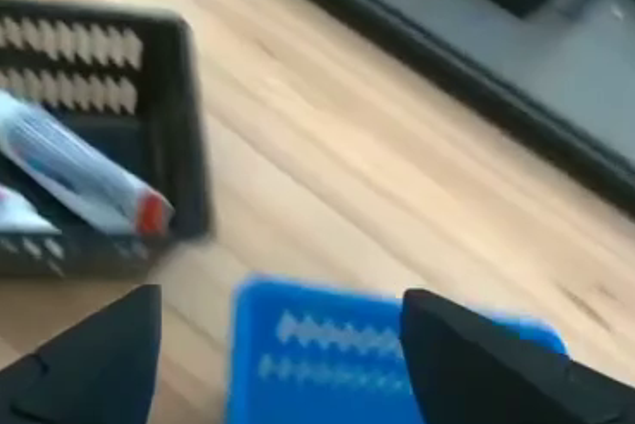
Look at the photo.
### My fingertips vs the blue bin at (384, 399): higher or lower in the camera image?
higher

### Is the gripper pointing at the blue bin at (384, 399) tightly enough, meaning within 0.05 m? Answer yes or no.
no

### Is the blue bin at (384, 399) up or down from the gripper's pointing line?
down

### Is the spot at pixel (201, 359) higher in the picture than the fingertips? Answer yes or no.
no

